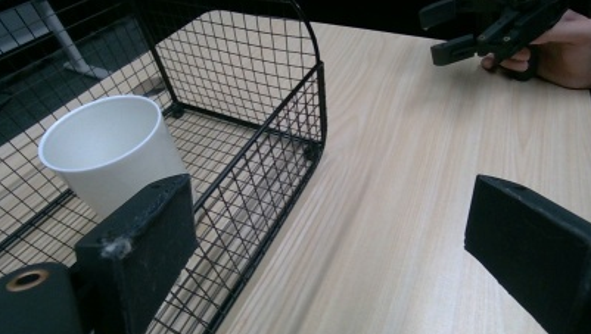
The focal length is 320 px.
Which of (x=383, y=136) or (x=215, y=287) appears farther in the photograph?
(x=383, y=136)

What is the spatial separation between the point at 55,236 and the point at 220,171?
0.499ft

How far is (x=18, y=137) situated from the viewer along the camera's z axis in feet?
1.272

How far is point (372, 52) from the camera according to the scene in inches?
18.01

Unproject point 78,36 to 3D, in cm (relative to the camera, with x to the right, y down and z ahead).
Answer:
(-135.1, -81.9, 201.3)

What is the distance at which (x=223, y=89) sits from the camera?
423 millimetres

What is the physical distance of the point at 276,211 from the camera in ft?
0.883

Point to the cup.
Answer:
(111, 152)

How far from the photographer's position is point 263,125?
200 mm

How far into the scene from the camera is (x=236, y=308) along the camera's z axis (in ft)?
0.749

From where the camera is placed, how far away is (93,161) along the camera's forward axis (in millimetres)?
234

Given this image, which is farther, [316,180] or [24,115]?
[24,115]

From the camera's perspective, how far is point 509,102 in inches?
14.12

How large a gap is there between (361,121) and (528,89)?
20.8 centimetres

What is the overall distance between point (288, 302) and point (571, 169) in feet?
0.925

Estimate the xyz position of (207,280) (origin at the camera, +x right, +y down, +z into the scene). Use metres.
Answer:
(-0.067, 0.086, 0.243)

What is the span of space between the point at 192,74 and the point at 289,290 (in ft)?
1.127

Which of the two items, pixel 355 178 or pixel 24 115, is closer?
pixel 355 178
